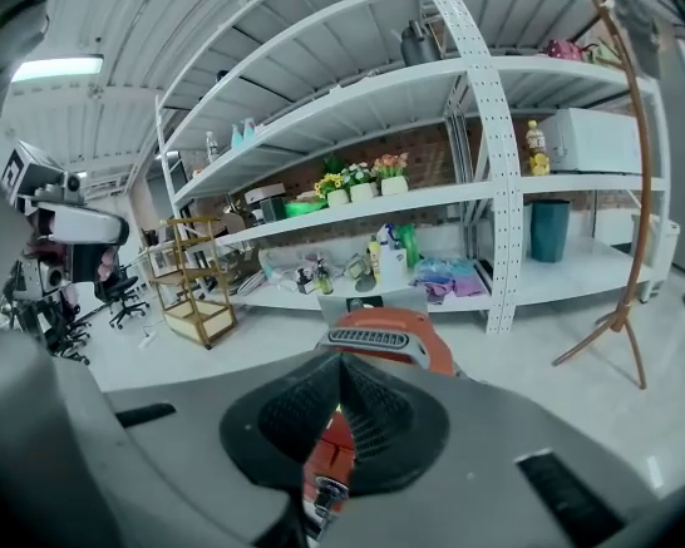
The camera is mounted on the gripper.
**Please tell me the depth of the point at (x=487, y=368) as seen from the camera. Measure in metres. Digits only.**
0.561

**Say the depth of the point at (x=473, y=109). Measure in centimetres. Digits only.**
70.6

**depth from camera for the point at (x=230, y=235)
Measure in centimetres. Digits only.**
99.7

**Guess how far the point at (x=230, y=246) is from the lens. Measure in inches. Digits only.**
64.6

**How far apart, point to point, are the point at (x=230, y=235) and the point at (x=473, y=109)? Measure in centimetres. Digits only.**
156.4

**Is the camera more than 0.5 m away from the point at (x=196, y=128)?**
yes

